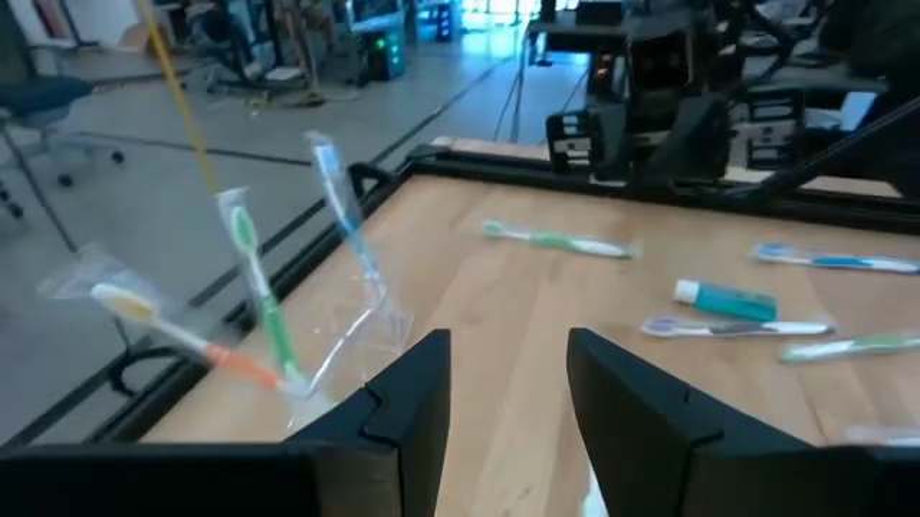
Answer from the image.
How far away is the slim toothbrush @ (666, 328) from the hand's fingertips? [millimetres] 381mm
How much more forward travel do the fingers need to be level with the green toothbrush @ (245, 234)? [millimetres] 214mm
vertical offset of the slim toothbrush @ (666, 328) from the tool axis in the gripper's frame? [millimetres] 153mm down
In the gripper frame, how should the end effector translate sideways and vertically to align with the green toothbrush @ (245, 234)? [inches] 6.4in to the left, 1.4in down
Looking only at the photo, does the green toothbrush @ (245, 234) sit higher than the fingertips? yes
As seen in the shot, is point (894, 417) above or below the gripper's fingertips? below
